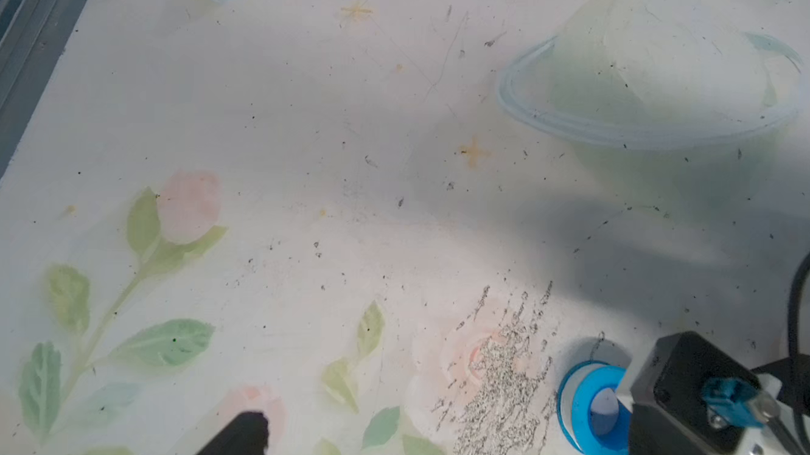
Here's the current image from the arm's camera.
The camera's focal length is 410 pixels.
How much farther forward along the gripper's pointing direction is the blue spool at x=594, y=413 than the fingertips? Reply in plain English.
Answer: Only counting the approach direction, the blue spool at x=594, y=413 is forward of the fingertip plane by 11.0 cm.
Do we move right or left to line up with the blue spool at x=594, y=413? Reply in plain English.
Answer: Relative to the gripper, the blue spool at x=594, y=413 is on the right.
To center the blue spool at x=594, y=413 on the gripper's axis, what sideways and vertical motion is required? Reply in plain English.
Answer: Aligning the claw with the blue spool at x=594, y=413 in the tool frame takes 9.6 cm to the right and 15.4 cm down.
